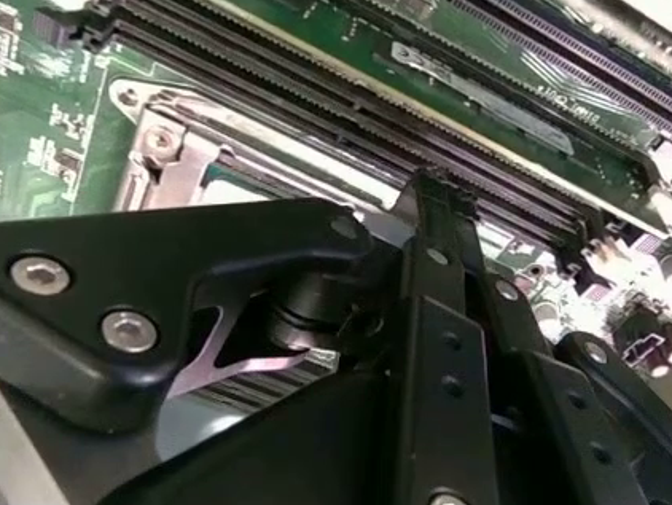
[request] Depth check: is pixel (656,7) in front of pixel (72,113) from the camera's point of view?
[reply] Yep.
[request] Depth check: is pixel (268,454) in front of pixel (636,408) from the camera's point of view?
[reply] Yep.
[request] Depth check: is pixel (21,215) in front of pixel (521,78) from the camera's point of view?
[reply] Nope.
